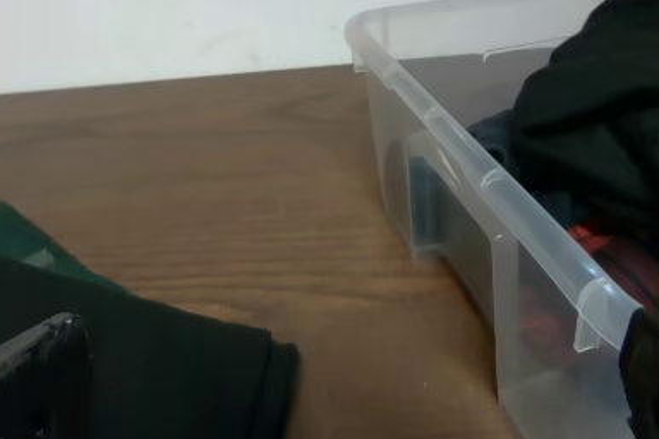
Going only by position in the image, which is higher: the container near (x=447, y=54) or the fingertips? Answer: the container near (x=447, y=54)
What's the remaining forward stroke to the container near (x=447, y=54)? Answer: 27.8 cm
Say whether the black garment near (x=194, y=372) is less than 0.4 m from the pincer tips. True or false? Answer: true
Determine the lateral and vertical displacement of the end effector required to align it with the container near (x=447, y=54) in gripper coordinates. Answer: right 6.5 cm / down 3.4 cm
